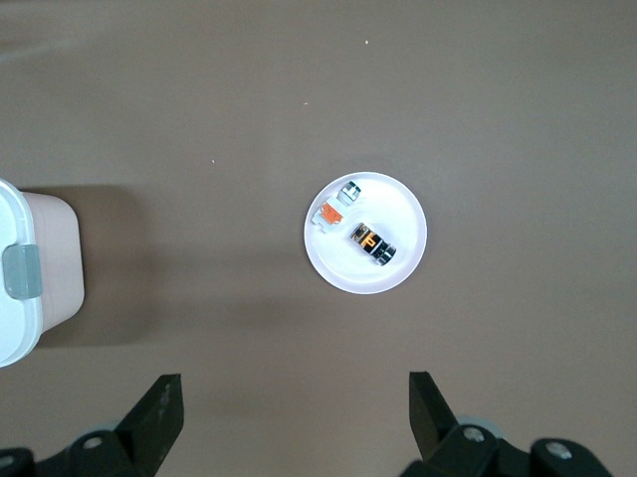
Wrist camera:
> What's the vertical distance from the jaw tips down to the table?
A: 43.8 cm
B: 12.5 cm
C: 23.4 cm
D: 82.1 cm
A: 43.8 cm
